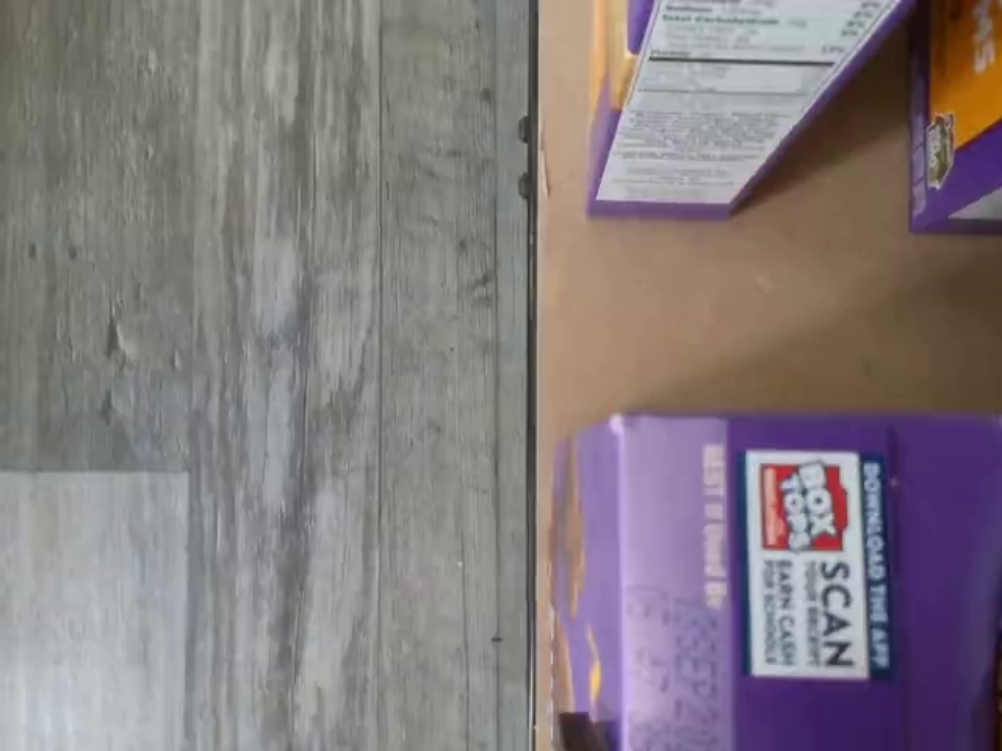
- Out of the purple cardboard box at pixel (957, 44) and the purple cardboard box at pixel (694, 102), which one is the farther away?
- The purple cardboard box at pixel (957, 44).
